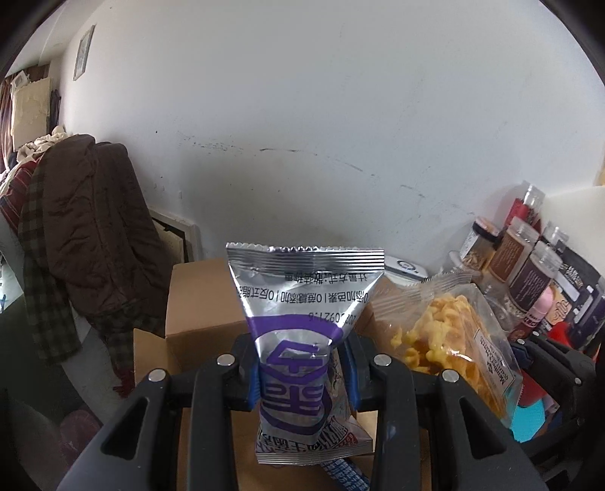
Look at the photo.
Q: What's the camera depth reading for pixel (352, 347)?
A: approximately 8.6cm
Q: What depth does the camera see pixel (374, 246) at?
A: approximately 48.2cm
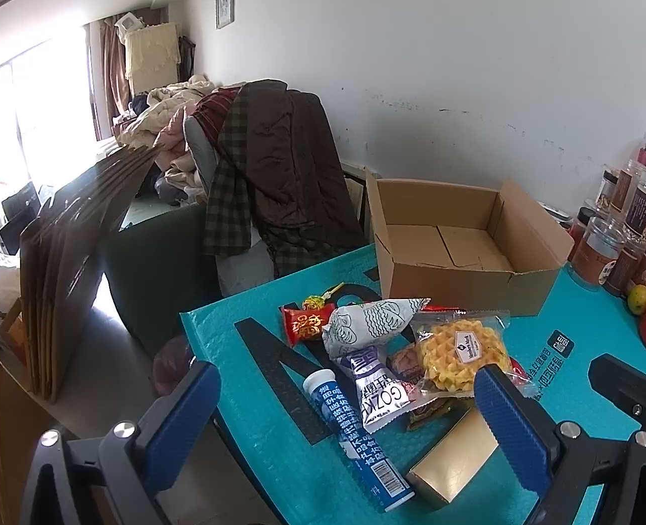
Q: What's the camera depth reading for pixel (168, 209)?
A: approximately 136.5cm
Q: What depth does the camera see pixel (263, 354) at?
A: approximately 32.4cm
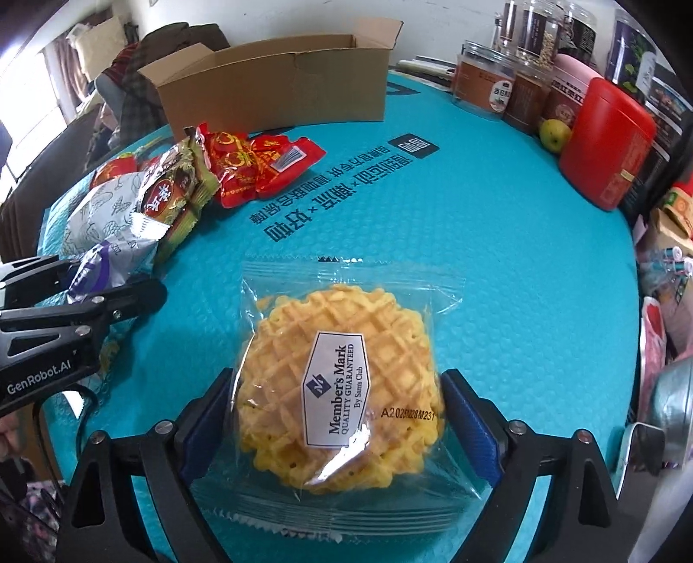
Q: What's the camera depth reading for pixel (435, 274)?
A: approximately 14.3cm
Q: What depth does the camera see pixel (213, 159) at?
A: approximately 14.9cm
